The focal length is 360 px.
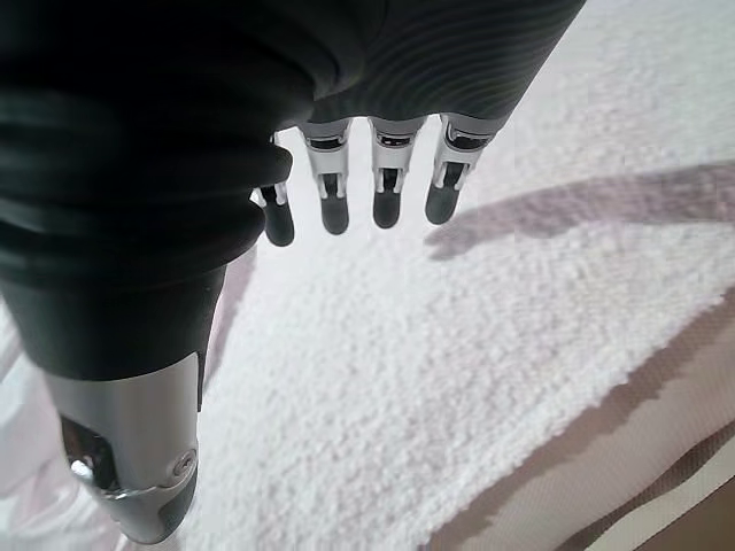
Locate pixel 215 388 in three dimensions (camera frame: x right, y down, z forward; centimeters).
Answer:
(-10.3, 7.2, 27.4)

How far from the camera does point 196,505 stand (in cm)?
24.5

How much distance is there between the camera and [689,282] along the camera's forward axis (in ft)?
0.611

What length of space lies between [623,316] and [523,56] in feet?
0.540

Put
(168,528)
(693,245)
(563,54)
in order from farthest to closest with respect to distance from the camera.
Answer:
1. (563,54)
2. (693,245)
3. (168,528)

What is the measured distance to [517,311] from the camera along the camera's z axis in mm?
208

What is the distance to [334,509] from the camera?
8.55 inches

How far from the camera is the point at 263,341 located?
0.271 meters

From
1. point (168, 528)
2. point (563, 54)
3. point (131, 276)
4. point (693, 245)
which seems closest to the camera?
point (131, 276)

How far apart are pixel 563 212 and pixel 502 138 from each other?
72 millimetres

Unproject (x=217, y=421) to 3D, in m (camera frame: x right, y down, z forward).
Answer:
(-0.097, 0.092, 0.261)

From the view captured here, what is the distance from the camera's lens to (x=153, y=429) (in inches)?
2.77

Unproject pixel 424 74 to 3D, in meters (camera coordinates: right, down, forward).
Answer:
(0.016, -0.050, 0.084)

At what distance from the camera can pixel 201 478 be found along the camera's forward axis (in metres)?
0.251

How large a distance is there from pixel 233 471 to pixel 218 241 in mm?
228

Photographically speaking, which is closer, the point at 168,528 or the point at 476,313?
the point at 168,528

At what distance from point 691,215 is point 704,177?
23 mm

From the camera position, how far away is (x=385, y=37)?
2.83 inches

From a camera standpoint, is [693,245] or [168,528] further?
[693,245]

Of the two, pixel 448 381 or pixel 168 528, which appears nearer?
pixel 168 528

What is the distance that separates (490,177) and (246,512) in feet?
0.882

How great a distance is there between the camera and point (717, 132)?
19.4cm

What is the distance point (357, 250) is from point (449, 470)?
15.4cm
